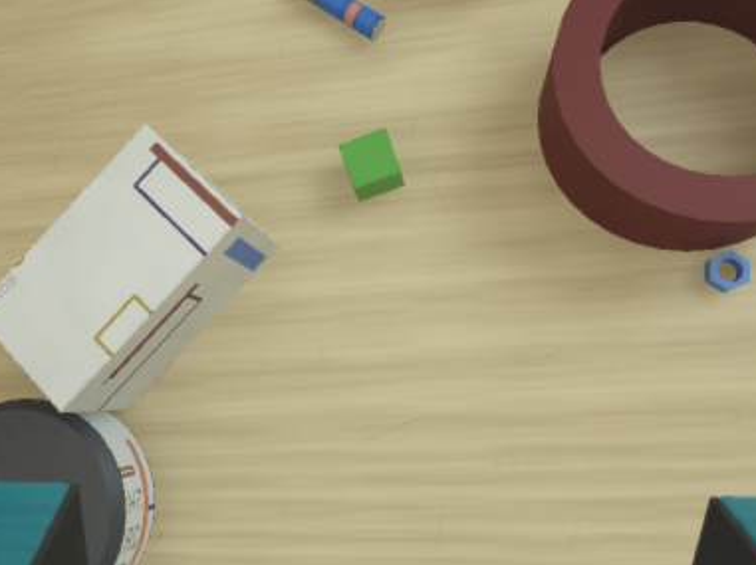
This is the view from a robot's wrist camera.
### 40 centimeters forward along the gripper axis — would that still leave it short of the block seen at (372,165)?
No.

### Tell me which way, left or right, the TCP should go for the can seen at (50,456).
Left.

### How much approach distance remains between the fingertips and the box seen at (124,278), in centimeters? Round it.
17 centimeters.

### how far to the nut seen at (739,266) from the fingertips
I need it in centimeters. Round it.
23 centimeters.

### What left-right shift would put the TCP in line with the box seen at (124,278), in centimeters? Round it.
Left by 7 centimeters.

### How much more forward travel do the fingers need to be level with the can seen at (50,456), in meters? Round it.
0.16 meters.

